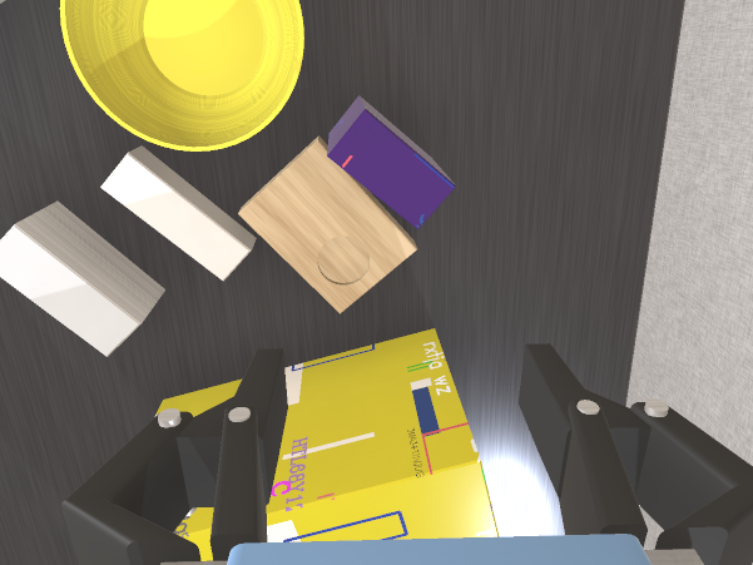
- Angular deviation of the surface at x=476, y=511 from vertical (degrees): 90°
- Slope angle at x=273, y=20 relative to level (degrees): 45°
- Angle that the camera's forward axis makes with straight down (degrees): 23°
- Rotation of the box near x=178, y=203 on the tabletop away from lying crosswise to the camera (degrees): 43°
